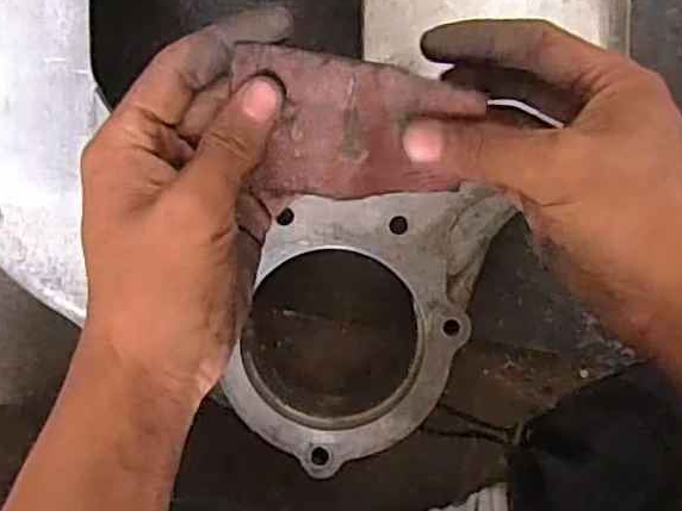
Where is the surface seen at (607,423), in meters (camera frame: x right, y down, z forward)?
(0.131, 0.081, 0.372)

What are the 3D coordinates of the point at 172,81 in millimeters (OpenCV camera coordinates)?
(-65, -68, 289)

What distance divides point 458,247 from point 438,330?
0.045m

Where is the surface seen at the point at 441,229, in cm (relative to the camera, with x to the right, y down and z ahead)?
(5.2, -1.4, 38.9)

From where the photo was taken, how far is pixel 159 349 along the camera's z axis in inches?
10.59

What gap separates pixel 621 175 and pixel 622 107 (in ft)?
0.108

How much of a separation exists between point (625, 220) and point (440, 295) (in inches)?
5.94

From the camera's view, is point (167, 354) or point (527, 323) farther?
point (527, 323)

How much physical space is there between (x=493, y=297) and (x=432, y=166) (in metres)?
0.194

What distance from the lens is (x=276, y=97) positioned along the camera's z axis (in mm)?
292

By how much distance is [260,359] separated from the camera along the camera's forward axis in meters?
0.456

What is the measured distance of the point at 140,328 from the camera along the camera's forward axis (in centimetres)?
26.6

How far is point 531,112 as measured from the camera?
329 millimetres

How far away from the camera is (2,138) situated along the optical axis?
1.293ft

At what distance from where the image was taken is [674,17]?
45.9 centimetres

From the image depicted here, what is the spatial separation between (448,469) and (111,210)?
0.940 feet

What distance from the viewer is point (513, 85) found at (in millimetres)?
327

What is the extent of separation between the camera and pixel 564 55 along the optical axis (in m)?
0.292

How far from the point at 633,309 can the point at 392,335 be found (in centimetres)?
21.7
